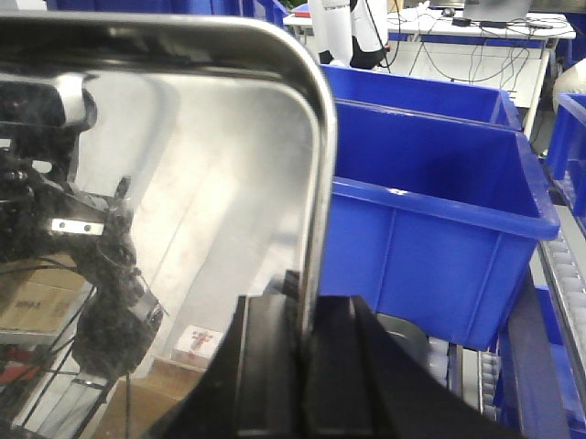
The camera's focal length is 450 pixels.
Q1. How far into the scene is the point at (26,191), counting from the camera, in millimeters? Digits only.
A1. 180

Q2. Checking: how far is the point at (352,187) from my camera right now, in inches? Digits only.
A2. 18.1

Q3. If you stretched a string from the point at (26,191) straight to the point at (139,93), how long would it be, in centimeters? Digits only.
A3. 5.9

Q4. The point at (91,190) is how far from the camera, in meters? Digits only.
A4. 0.186

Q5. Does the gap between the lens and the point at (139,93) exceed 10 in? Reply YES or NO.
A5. NO

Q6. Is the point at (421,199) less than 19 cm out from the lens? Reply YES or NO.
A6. NO

